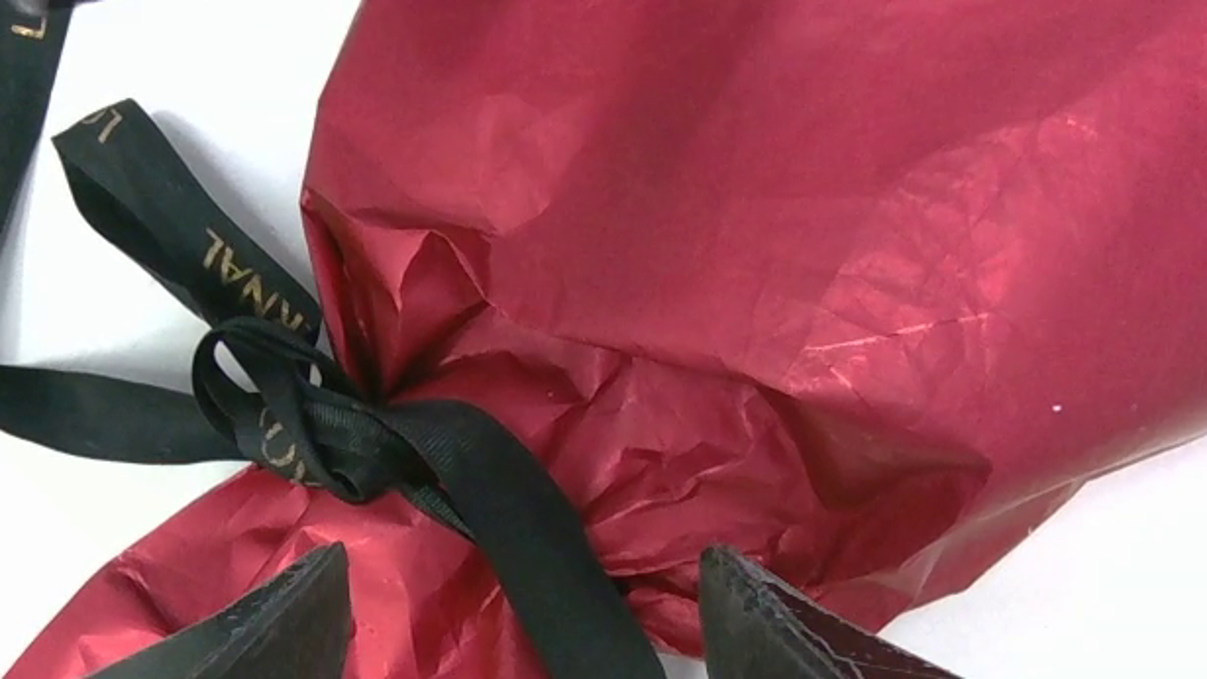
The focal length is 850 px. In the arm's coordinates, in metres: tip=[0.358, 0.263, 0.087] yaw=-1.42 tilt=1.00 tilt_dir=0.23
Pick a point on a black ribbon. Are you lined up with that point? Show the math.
Black ribbon: at (346, 444)
Going straight down, the gripper lands at: (540, 561)
Gap right in the image ≈ -0.042 m
Gap up in the image ≈ 0.025 m
Image right, in the arm's axes = (cos(yaw), sin(yaw)) = (cos(-1.42), sin(-1.42)) = (0.150, -0.989)
Image up, in the arm's axes = (-sin(yaw), cos(yaw)) = (0.989, 0.150)
Move = gap right × image right + gap up × image up = -0.042 × (0.150, -0.989) + 0.025 × (0.989, 0.150) = (0.018, 0.045) m
Target = tip + move = (0.358, 0.263) + (0.018, 0.045) = (0.376, 0.308) m
Distance to move = √(0.018² + 0.045²) = 0.048 m
Lined up (within 0.02 m)? 0.048 ≥ 0.02, so no
